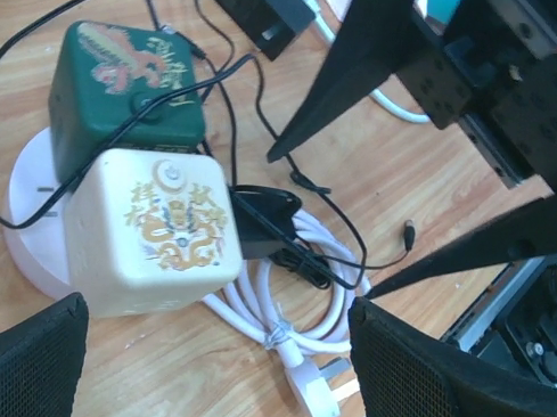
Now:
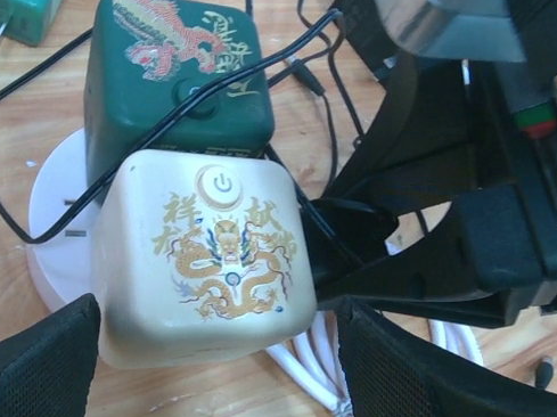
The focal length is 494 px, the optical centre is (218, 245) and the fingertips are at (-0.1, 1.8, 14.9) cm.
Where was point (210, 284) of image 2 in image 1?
[167, 246]
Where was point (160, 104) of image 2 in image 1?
[119, 112]
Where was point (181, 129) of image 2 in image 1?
[137, 131]
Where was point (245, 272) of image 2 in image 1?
[191, 238]
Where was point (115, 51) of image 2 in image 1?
[83, 72]
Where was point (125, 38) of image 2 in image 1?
[89, 61]
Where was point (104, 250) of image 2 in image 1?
[80, 225]
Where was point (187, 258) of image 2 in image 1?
[149, 228]
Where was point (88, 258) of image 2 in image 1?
[61, 233]
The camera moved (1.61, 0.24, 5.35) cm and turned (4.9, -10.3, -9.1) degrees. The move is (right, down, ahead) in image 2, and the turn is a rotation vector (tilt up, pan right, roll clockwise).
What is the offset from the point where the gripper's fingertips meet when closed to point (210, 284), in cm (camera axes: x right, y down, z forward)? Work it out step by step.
Same point in image 1: (167, 246)
Lens distortion: small
Corrected for the turn = (167, 246) rotated by (-4.9, 10.3, 9.1) degrees = (253, 287)
Parallax in x = 253 - 210 = 43 px
Pixels from centre = 253 - 218 = 35 px
Depth = (focal length * move right - pixels from centre * move ahead) / parallax = (494 * 1.61 - 35 * 5.35) / 43 = (795.34 - 187.25) / 43 = 608.09 / 43 = 14.1 cm
Right of the camera = (x - centre x) * depth / focal length = (210 - 218) * 14.1 / 494 = -0.2 cm
Down from the camera = (y - centre y) * depth / focal length = (284 - 245) * 14.1 / 494 = 1.1 cm
Offset = (right, down, depth) - fingertips = (-0.2, 1.1, 14.1) - (-0.1, 1.8, 14.9) = (-0.1, -0.7, -0.8) cm
Between the fingers? maybe
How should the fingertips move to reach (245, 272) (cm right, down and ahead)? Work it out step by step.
Same point in image 1: (191, 238)
Lens distortion: small
Corrected for the turn = (191, 238) rotated by (-4.9, 10.3, 9.1) degrees = (278, 283)
Parallax in x = 278 - 245 = 33 px
Pixels from centre = 278 - 218 = 60 px
Depth = (focal length * move right - pixels from centre * move ahead) / parallax = (494 * 1.61 - 60 * 5.35) / 33 = (795.34 - 321) / 33 = 474.34 / 33 = 14.4 cm
Right of the camera = (x - centre x) * depth / focal length = (245 - 218) * 14.4 / 494 = 0.8 cm
Down from the camera = (y - centre y) * depth / focal length = (272 - 245) * 14.4 / 494 = 0.8 cm
Offset = (right, down, depth) - fingertips = (0.8, 0.8, 14.4) - (-0.1, 1.8, 14.9) = (0.9, -1.0, -0.5) cm
Between the fingers? maybe
